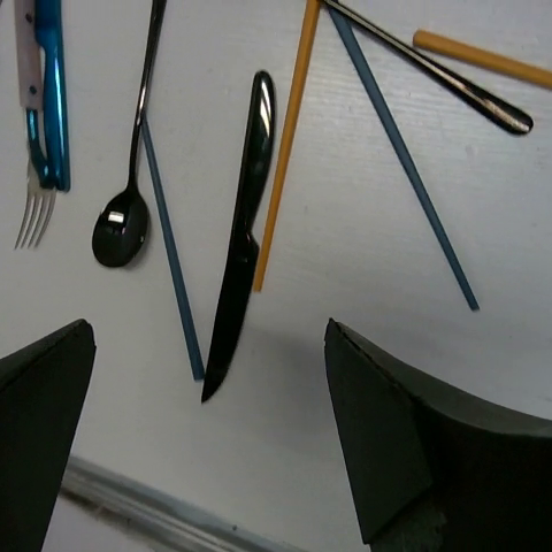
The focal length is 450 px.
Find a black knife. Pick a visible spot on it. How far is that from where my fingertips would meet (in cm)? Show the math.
Where the fingertips would meet: at (208, 333), depth ≈ 14.9 cm
Black knife: at (262, 114), depth ≈ 26.7 cm
Forward = object depth − fingertip depth = 26.7 − 14.9 = 11.8 cm
Right of the fingertips ≈ 2.7 cm
Down from the fingertips ≈ -11.6 cm
Distance = √(forward² + right² + down²) = √(11.8² + 2.7² + (-11.6)²) = 16.8 cm
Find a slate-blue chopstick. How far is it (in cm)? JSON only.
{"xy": [344, 28], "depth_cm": 24.3}
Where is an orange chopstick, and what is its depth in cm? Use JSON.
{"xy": [441, 45], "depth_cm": 22.8}
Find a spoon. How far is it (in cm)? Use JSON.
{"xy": [121, 227], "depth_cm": 29.6}
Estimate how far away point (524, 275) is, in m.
0.239
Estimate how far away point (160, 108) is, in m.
0.291
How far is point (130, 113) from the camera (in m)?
0.298
